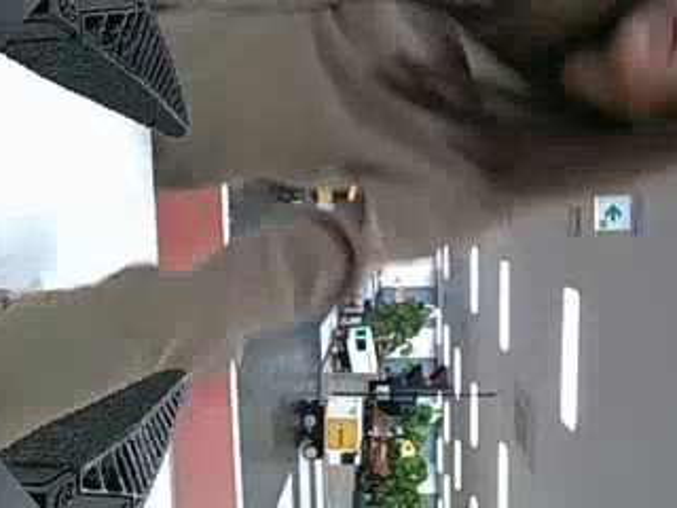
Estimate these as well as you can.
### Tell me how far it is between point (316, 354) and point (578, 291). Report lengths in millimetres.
3720 mm

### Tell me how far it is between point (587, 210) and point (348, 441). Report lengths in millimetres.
3479 mm

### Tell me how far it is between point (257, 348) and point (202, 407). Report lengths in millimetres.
1078 mm

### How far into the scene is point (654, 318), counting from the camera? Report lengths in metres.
2.623 m

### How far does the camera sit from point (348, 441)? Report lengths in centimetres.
514.0 cm

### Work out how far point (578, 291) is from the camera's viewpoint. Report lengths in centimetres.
374.7 cm

